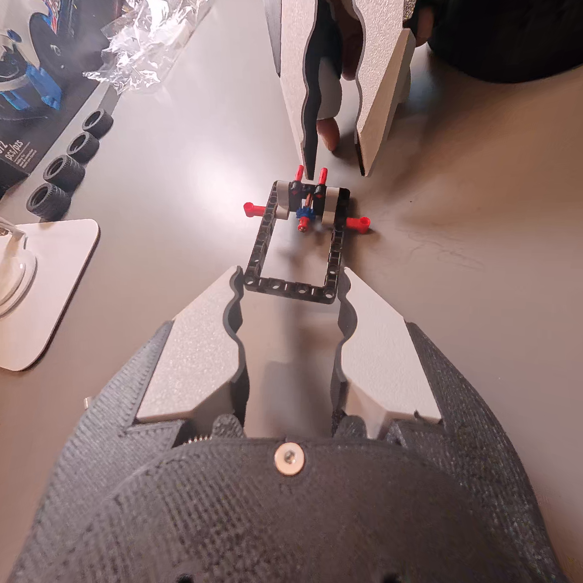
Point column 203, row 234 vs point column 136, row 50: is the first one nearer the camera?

Yes

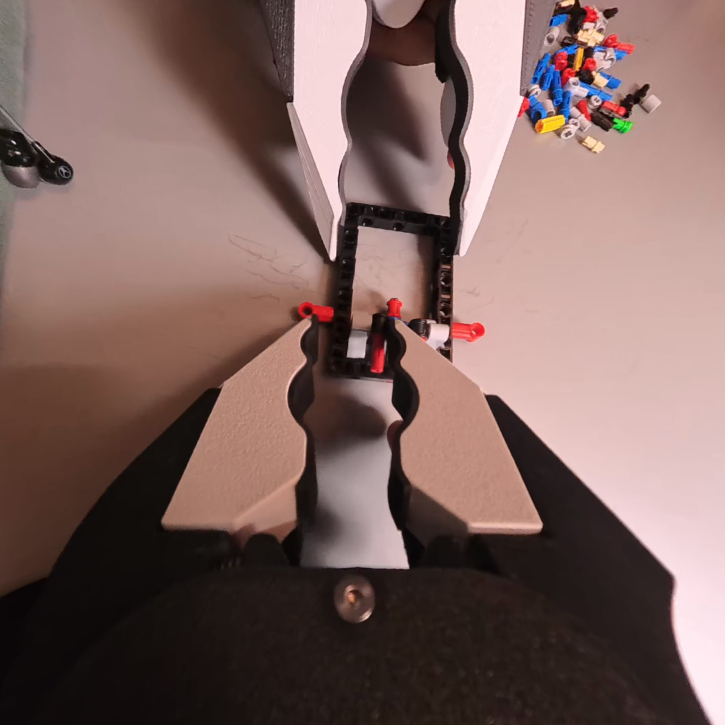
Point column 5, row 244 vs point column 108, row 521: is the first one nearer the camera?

No

